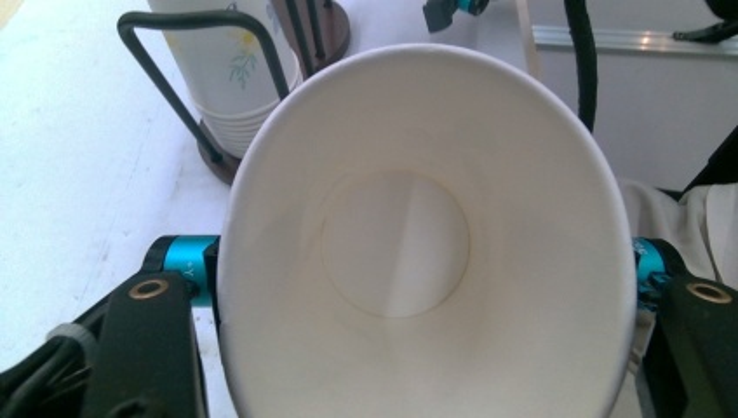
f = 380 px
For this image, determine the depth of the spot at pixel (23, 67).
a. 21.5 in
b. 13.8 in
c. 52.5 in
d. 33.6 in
b
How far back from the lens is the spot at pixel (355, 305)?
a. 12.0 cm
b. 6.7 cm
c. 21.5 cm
a
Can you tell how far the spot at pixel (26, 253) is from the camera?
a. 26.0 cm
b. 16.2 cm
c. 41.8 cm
a
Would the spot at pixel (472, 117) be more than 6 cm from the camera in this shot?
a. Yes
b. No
a
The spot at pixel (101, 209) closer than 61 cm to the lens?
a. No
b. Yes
b
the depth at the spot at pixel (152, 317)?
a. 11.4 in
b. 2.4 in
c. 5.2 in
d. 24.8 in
b
